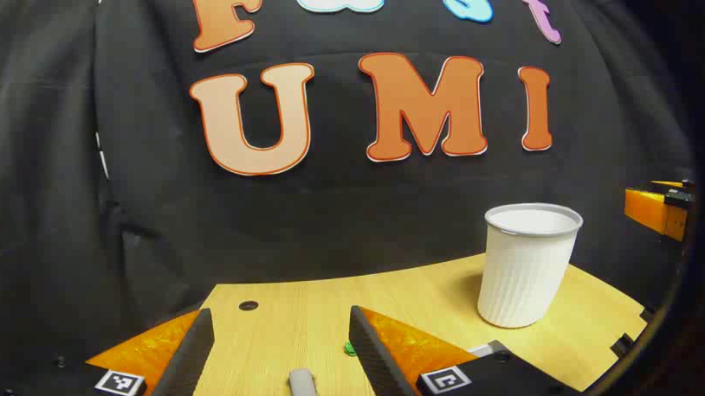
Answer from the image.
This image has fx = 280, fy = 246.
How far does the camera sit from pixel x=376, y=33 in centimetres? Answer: 65.3
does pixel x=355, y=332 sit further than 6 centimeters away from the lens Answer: Yes
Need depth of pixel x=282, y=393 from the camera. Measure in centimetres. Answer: 35.3
